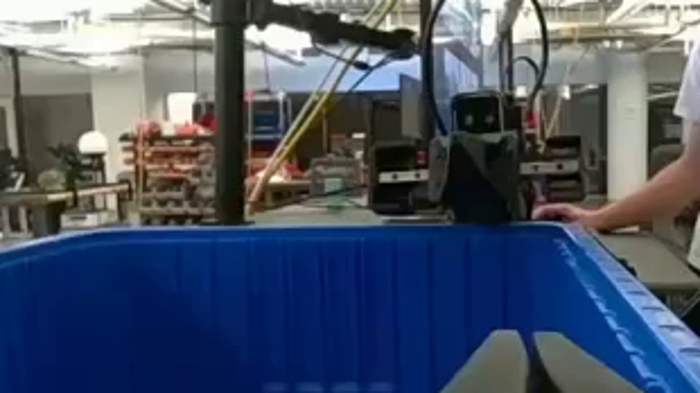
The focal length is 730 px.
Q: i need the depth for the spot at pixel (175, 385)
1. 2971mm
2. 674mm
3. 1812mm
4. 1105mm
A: 2
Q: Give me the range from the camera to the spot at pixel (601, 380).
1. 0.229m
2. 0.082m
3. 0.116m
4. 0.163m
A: 2
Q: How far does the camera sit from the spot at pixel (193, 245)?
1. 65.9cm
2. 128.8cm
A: 1
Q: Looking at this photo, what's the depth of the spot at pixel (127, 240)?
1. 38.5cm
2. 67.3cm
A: 2
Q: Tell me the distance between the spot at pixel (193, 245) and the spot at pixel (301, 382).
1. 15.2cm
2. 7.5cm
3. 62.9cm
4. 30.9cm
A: 1
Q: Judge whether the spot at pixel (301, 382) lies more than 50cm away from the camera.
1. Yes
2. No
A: 1
